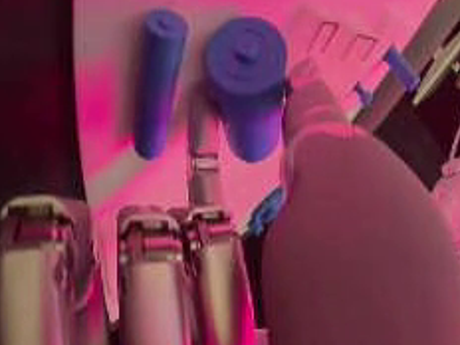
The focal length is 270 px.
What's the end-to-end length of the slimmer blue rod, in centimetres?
around 5.0cm
